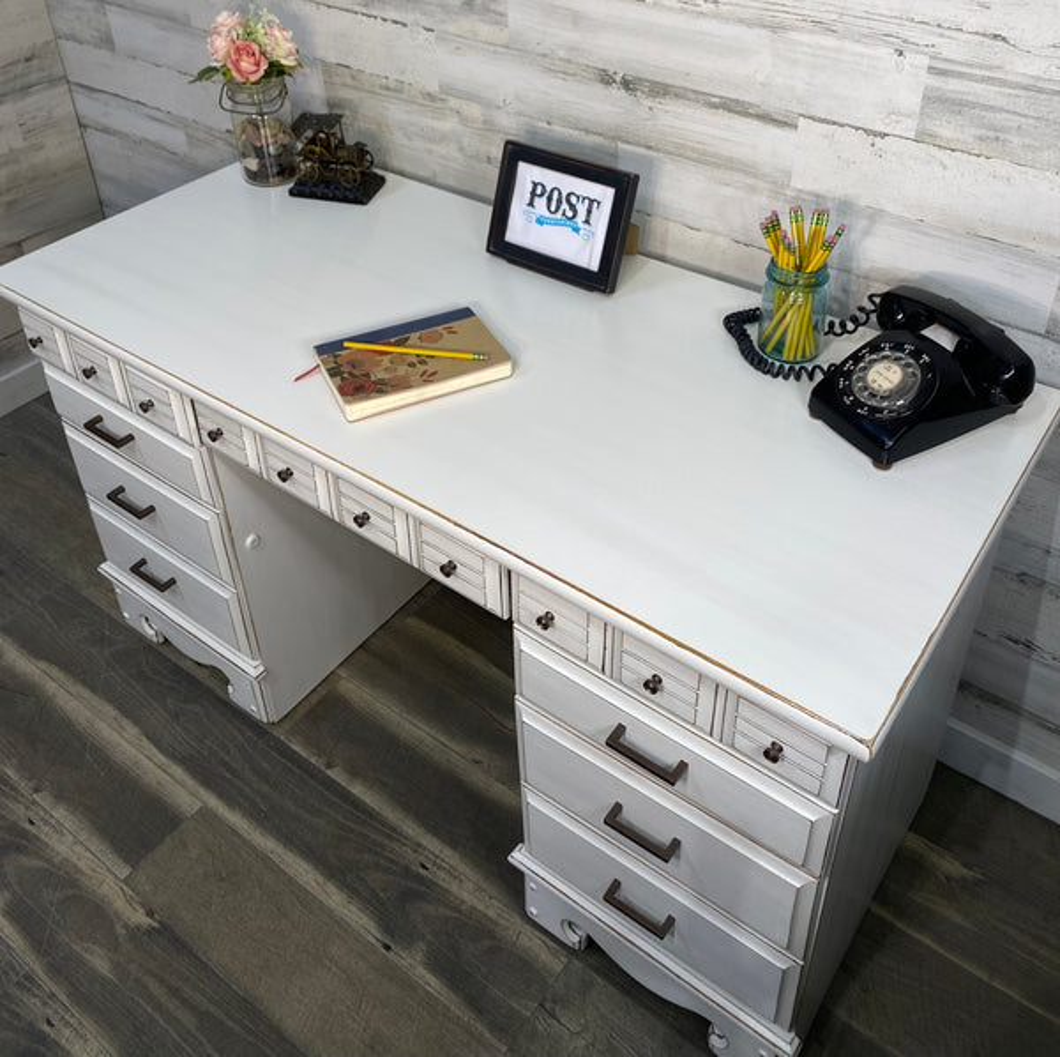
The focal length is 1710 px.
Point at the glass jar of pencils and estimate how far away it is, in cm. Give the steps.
Position in the image: (792, 313)
Opposite edges: (787, 363), (797, 273)
Apparent size = sqrt((797 - 787)^2 + (363 - 273)^2) = 91 px
True size ≈ 11.0 cm
Depth = focal length * true size / apparent size = 1710 * 11.0 / 91 = 206.7 cm
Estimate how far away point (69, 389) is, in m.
2.43
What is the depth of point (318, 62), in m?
2.62
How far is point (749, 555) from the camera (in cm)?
185.0
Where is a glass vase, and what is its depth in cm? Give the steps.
Position in the image: (262, 131)
Opposite edges: (249, 85), (278, 184)
Apparent size = sqrt((278 - 249)^2 + (184 - 85)^2) = 103 px
True size ≈ 15.2 cm
Depth = focal length * true size / apparent size = 1710 * 15.2 / 103 = 252.3 cm
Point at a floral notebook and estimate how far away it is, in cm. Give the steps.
Position in the image: (412, 363)
Opposite edges: (327, 379), (500, 345)
Apparent size = sqrt((500 - 327)^2 + (379 - 345)^2) = 176 px
True size ≈ 21.7 cm
Depth = focal length * true size / apparent size = 1710 * 21.7 / 176 = 210.8 cm
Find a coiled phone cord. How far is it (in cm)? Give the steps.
Position in the image: (783, 368)
Opposite edges: (739, 349), (875, 315)
Apparent size = sqrt((875 - 739)^2 + (349 - 315)^2) = 140 px
True size ≈ 17.5 cm
Depth = focal length * true size / apparent size = 1710 * 17.5 / 140 = 213.8 cm
